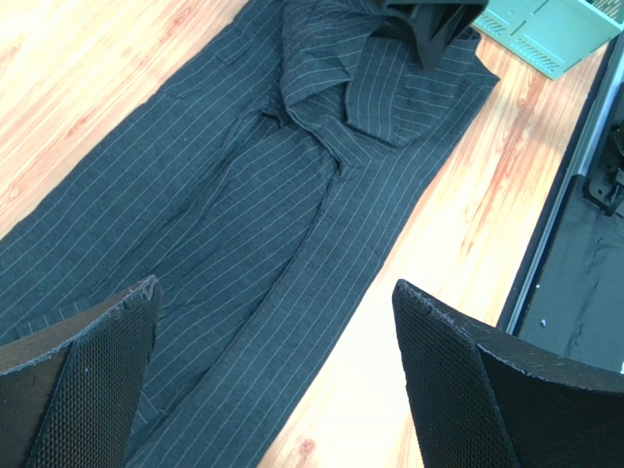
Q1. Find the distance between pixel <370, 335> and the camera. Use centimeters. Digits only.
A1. 39.8

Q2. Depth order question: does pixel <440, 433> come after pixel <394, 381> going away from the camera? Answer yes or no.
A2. no

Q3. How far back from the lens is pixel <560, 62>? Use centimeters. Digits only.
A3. 53.4

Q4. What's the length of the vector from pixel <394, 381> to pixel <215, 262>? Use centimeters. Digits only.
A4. 19.7

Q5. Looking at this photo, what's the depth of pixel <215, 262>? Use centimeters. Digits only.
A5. 36.4

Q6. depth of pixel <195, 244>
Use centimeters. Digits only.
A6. 36.4

